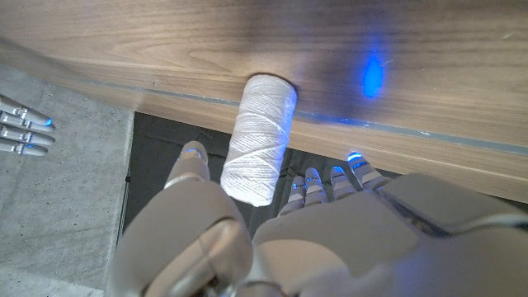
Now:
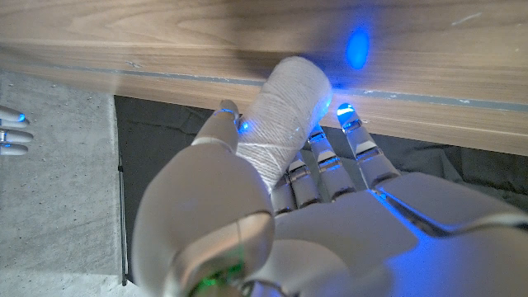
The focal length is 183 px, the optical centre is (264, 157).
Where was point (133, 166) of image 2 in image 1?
[139, 178]
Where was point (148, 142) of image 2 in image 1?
[158, 157]
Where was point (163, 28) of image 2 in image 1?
[179, 56]
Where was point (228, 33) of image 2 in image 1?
[226, 62]
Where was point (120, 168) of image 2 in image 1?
[127, 179]
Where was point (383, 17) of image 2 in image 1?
[330, 58]
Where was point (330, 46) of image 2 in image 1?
[301, 77]
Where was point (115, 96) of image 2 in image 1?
[136, 113]
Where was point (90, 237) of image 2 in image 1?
[85, 244]
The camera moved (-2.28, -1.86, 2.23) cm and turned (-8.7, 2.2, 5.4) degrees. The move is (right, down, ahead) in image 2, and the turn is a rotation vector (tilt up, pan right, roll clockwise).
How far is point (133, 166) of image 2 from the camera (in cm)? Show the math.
Same point in image 1: (139, 178)
Lens distortion: small
With the camera's turn undone = (139, 178) rotated by (8.7, -2.2, -5.4) degrees = (131, 163)
Disparity in y = 163 - 166 = -3 px, too small to triangulate
Estimated depth ≈ 82.1 cm
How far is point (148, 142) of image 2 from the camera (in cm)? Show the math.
Same point in image 1: (158, 157)
Lens distortion: small
With the camera's turn undone = (158, 157) rotated by (8.7, -2.2, -5.4) degrees = (147, 139)
Disparity in y = 139 - 142 = -3 px, too small to triangulate
Estimated depth ≈ 76.1 cm
